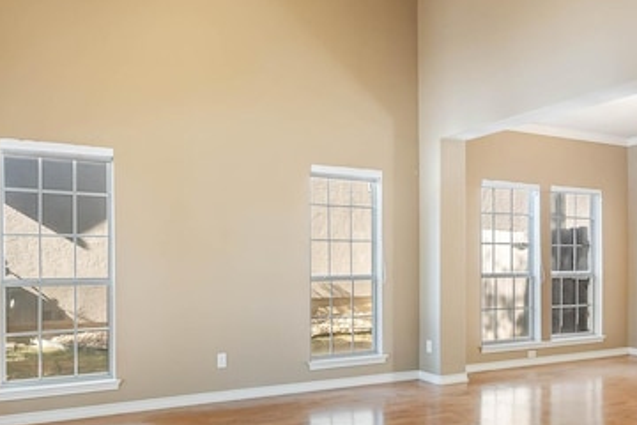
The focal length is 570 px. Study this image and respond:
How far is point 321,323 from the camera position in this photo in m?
5.57

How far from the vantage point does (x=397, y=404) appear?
4.88 m

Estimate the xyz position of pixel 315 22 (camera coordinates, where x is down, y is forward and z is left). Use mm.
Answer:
(-1788, 5627, 43)

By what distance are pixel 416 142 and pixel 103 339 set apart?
3.68 m

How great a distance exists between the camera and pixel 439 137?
229 inches

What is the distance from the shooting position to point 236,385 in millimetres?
4948

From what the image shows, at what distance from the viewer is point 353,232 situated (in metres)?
5.84

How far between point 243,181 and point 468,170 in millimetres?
2889

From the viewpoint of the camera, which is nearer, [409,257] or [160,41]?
[160,41]

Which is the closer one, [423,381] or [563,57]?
[563,57]

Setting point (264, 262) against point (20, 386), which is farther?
point (264, 262)

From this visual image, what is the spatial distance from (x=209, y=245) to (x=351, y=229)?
159 centimetres

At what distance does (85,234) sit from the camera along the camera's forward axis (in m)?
4.51

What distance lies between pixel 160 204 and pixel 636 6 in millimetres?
3730

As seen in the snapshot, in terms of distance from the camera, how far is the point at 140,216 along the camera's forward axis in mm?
4628

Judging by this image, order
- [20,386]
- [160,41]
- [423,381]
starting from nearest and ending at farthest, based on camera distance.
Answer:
[20,386]
[160,41]
[423,381]

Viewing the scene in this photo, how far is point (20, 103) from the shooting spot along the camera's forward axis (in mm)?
4280

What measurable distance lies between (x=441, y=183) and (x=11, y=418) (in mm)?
4412

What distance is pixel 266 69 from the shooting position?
210 inches

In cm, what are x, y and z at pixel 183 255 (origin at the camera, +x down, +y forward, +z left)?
(38, 477, 117)

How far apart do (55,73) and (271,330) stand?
2.80 metres

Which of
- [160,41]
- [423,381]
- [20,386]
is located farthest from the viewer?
[423,381]

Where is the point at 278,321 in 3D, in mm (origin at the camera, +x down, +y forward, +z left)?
(1025, 5196, 379)
